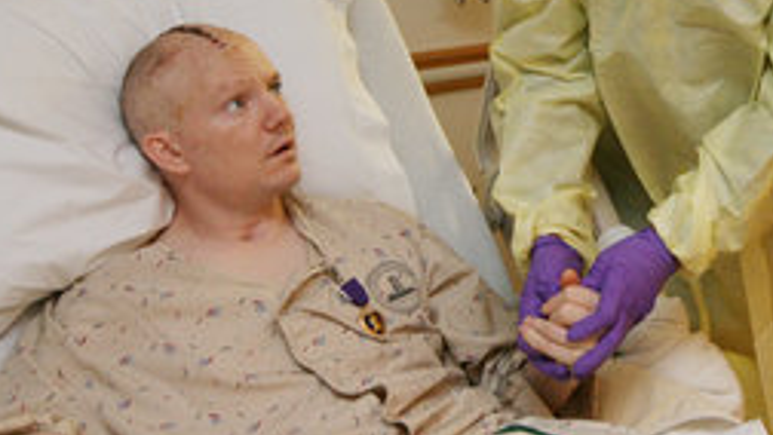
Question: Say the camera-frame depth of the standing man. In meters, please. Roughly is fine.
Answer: about 2.0 meters

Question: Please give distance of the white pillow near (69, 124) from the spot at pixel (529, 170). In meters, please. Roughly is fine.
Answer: about 0.6 meters

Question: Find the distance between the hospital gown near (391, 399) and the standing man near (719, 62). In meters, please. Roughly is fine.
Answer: about 0.6 meters

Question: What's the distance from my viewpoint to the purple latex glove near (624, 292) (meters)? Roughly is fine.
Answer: about 1.9 meters

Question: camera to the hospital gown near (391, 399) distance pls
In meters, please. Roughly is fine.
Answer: about 1.9 meters

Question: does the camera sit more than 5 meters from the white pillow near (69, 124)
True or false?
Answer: false

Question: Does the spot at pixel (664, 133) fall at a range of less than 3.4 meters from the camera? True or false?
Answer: true

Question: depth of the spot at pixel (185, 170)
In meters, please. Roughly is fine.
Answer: about 2.1 meters

